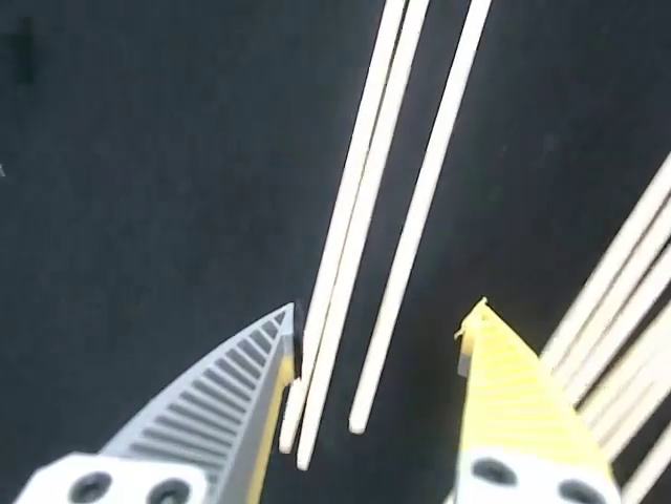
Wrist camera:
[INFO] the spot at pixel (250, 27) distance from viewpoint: 15 centimetres
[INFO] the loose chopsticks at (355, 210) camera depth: 16 centimetres
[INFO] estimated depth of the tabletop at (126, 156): 16 centimetres
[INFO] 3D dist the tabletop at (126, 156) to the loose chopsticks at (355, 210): 8 centimetres
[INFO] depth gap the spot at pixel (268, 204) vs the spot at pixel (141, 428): 7 centimetres
